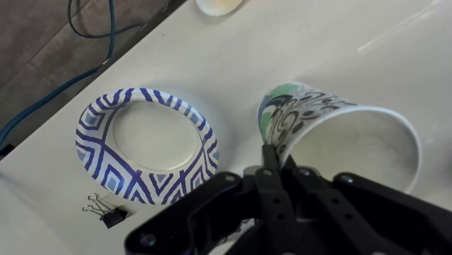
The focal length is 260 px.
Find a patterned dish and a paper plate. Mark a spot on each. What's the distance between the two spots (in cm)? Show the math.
Patterned dish: pixel (146, 185), depth ≈ 32.0 cm
Paper plate: pixel (146, 143), depth ≈ 31.1 cm
Gap across the image ≈ 5.2 cm
Depth gap = 32.0 - 31.1 = 0.9 cm
Distance = √(gap across the image² + depth gap²) = √(5.2² + 0.9²) = 5.3 cm
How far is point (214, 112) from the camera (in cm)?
29.2
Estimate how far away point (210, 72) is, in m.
0.268
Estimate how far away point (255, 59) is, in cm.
26.1
